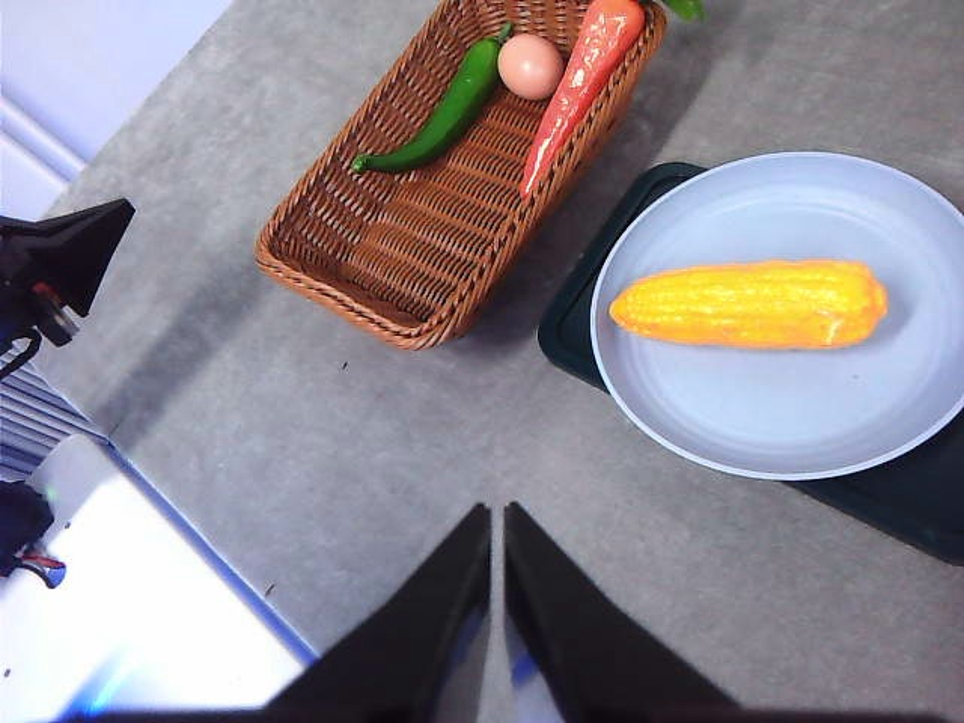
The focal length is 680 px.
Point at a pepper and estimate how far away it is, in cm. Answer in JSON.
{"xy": [445, 115], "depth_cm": 51.7}
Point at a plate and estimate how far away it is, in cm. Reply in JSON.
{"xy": [784, 407], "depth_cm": 35.8}
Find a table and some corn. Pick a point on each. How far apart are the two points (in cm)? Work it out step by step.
Table: pixel (303, 439), depth: about 47.3 cm
Corn: pixel (749, 303), depth: about 34.5 cm
Difference across the image: about 27.5 cm
Depth difference = 47.3 - 34.5 = 12.8 cm
Straight-line distance = sqrt(difference across the image^2 + depth difference^2) = sqrt(27.5^2 + 12.8^2) = 30.3 cm
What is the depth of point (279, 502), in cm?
45.5
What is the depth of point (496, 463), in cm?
41.1
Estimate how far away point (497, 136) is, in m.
0.52
